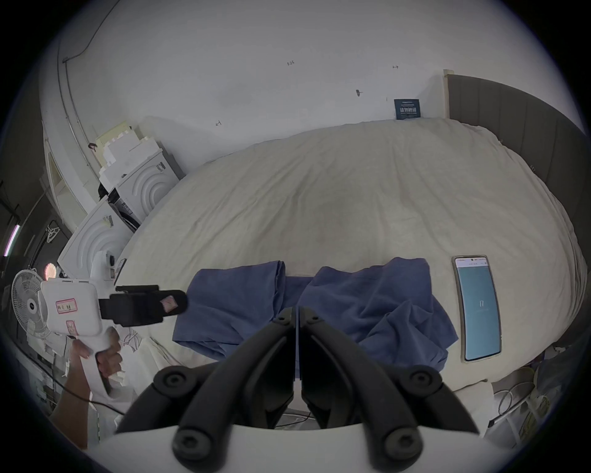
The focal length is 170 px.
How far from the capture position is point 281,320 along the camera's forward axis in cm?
9.0

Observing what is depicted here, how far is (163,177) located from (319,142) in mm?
1315

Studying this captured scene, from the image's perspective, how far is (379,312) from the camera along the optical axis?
0.559 feet

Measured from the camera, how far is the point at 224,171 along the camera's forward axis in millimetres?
821

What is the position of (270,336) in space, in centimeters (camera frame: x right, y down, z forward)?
(-1.2, 4.7, 7.4)

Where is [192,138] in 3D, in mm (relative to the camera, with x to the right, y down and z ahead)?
(-857, -817, 1139)

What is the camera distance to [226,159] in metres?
1.032

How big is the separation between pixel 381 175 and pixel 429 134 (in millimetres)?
428

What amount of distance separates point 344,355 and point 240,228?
0.399 m

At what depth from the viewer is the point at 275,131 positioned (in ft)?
3.436

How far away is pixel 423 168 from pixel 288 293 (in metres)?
0.451

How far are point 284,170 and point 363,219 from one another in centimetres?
36.2

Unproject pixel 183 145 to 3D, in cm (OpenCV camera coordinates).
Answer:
(-97.4, -79.8, 119.2)

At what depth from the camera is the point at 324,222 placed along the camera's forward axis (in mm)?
345

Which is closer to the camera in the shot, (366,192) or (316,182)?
(366,192)

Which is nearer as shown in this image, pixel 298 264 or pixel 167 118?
pixel 298 264

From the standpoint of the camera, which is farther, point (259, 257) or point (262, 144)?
point (262, 144)

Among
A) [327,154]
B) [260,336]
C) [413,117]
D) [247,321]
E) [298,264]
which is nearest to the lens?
[260,336]

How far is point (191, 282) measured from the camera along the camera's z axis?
32.1cm

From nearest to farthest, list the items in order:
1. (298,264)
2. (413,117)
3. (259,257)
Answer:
(298,264) < (259,257) < (413,117)

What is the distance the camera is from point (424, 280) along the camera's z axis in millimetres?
166

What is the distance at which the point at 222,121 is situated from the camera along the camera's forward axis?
1.024 meters

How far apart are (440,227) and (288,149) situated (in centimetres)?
69.6
